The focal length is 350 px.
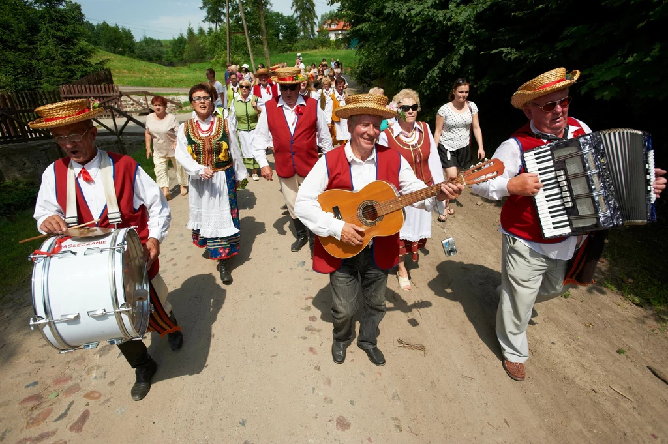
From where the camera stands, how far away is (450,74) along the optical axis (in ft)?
29.9

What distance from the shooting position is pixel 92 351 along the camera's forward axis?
3543mm

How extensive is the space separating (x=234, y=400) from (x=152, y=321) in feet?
3.34

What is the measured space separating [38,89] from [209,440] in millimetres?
24486

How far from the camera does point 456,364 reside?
3.32 meters

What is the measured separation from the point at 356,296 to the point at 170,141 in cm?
552

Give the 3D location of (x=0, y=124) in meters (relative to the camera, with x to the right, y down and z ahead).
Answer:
(-9.58, -2.79, 10.16)

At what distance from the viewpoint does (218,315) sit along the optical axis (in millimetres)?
4078

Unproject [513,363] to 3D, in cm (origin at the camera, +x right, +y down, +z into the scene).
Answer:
(162, 127, 318)

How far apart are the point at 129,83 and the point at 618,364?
39018 millimetres

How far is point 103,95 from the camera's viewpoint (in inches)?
427

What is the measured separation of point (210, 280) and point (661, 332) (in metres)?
5.11

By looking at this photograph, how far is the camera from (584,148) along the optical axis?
8.12 feet

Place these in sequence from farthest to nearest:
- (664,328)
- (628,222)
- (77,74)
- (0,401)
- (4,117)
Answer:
(77,74) > (4,117) > (664,328) > (0,401) > (628,222)

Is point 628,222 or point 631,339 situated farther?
point 631,339

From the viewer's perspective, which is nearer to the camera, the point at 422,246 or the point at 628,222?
the point at 628,222

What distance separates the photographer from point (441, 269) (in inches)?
188

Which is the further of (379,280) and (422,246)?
(422,246)

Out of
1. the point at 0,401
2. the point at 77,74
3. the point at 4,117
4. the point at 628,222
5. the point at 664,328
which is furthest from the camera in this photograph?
the point at 77,74

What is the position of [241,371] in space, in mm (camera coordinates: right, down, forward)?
(-868, 1400, 3303)

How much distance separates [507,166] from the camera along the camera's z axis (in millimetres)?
2789

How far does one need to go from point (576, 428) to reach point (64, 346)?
12.3 feet

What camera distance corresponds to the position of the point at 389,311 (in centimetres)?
405
